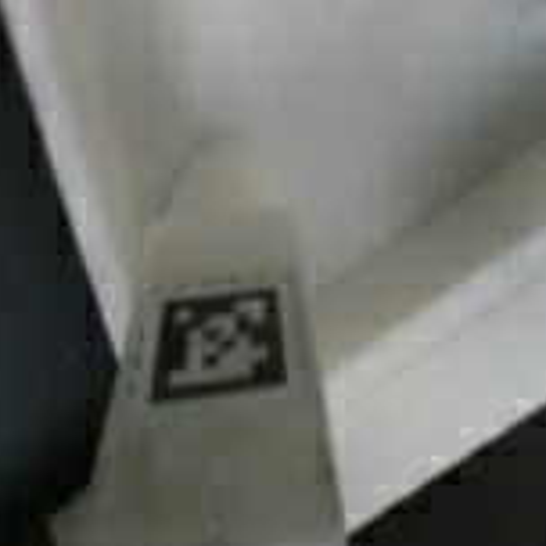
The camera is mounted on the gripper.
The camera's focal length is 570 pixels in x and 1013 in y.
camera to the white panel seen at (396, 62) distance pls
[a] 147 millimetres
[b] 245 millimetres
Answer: [a]
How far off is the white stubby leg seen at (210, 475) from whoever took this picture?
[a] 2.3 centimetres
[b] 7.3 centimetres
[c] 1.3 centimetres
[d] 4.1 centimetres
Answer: [b]
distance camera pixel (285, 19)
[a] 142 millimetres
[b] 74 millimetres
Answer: [a]
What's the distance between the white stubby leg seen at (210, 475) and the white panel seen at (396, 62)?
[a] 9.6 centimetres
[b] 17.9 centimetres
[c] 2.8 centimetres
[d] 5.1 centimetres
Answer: [a]
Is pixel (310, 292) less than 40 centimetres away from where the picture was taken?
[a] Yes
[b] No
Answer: [a]
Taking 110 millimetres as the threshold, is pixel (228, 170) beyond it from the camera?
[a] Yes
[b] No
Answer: [a]
